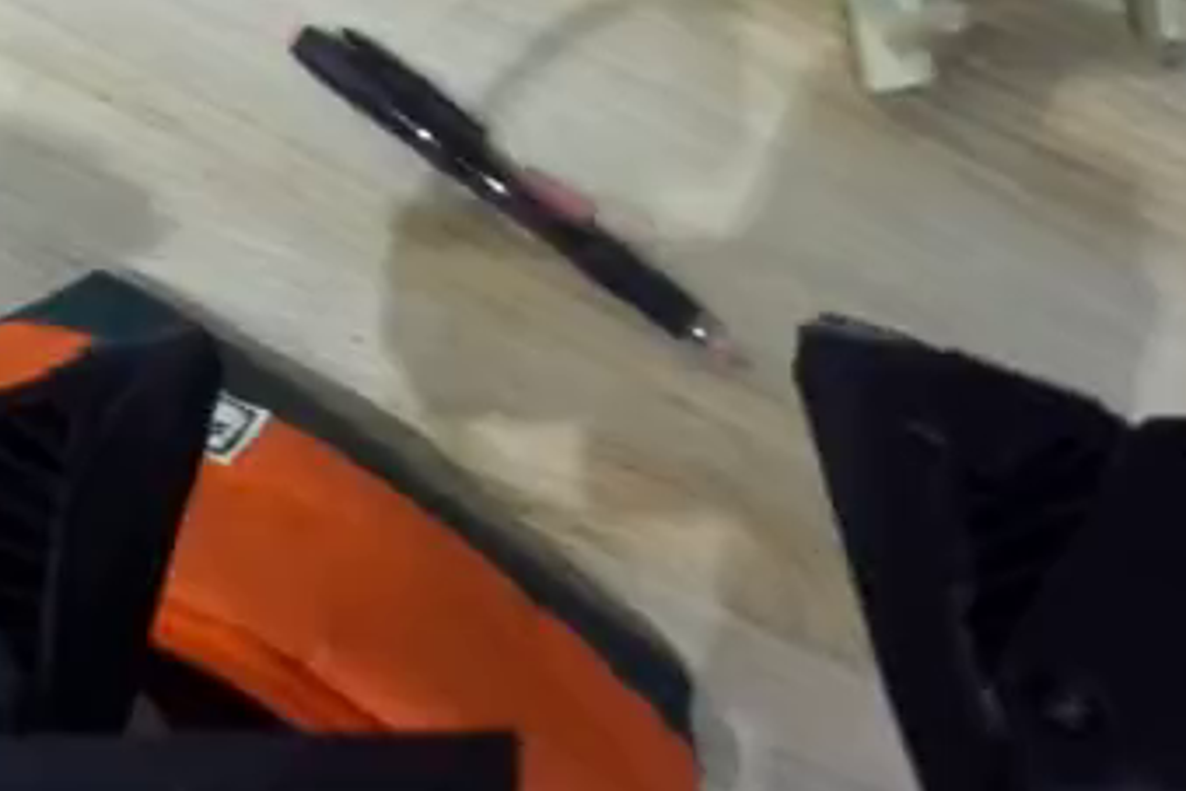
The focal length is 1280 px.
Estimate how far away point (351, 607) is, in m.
0.28
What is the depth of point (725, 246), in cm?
33.5
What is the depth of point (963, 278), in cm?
32.8
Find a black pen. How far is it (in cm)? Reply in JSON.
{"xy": [502, 183], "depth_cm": 33.5}
